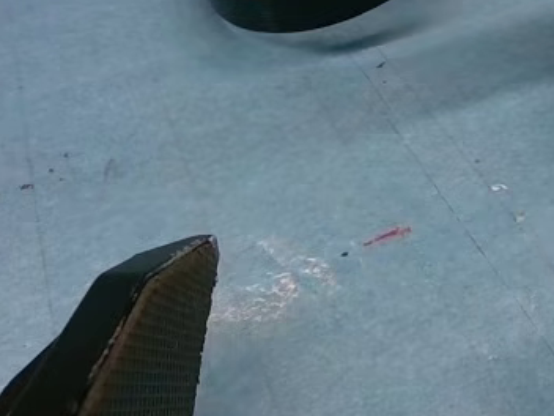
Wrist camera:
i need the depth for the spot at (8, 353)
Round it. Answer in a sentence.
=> I'd say 13 cm.
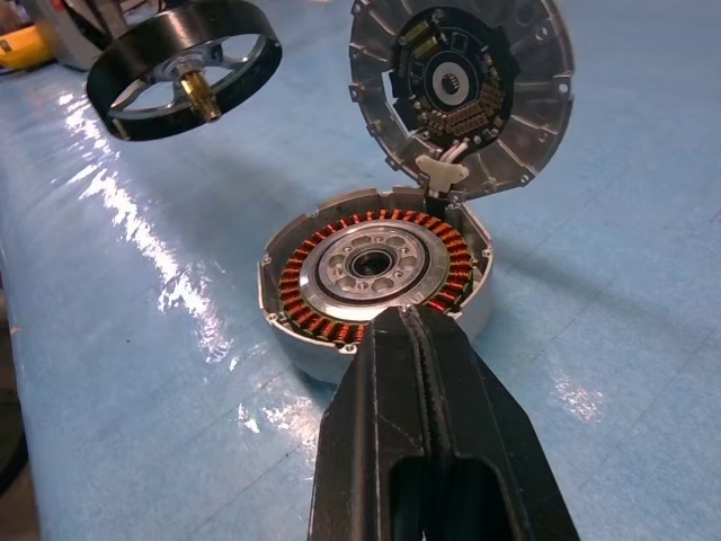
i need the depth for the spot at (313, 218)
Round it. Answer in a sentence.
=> I'd say 21 cm.
